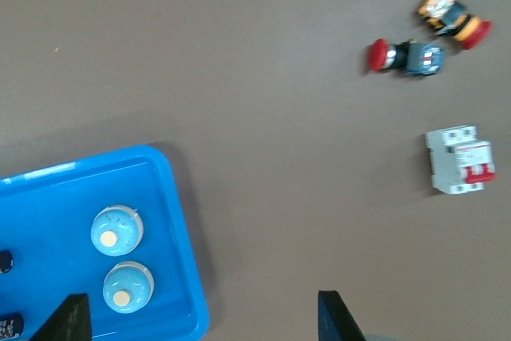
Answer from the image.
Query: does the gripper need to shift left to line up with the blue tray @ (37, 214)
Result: yes
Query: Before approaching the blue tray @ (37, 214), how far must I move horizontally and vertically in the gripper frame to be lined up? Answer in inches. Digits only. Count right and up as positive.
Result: (-9.4, -2.1)
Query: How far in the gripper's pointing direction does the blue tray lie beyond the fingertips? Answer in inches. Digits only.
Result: 13.5
